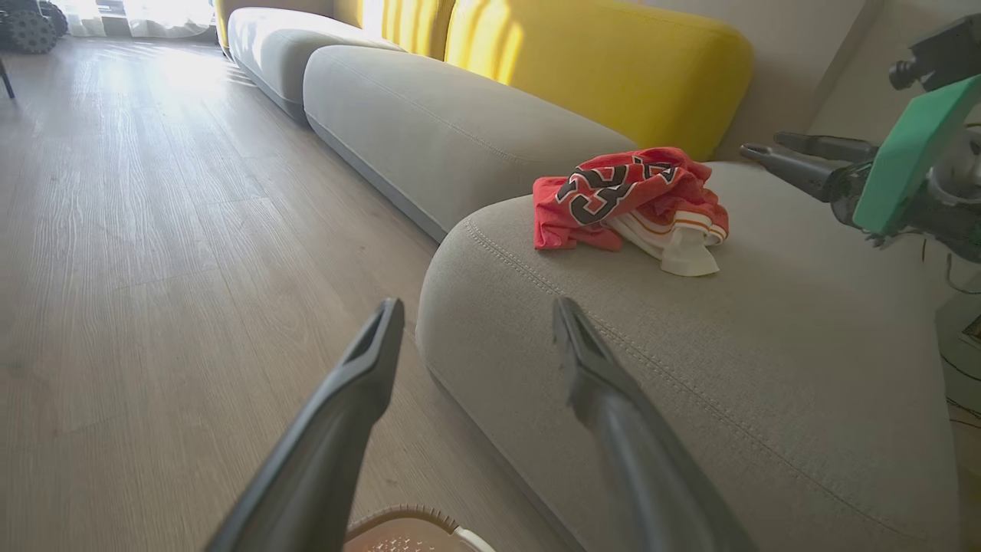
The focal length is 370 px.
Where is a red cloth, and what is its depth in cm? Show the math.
Pixel: (648, 181)
Edge pixels: (534, 215), (704, 187)
Size in pixels = √((704 − 534)² + (215 − 187)²) = 172 px
Actual size ≈ 17.6 cm
Distance from the camera = focal length × actual size / size in pixels = 370 × 17.6 / 172 = 37.9 cm
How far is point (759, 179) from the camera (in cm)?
89.4
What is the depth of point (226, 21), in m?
2.15
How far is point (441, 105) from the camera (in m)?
0.90
